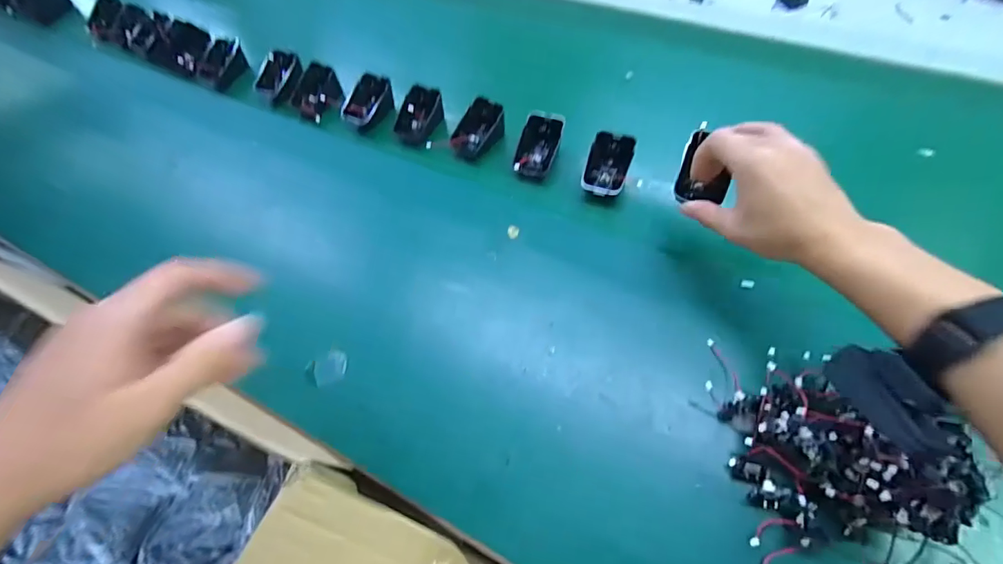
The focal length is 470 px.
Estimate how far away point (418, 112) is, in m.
0.555
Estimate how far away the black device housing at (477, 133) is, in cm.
55.3
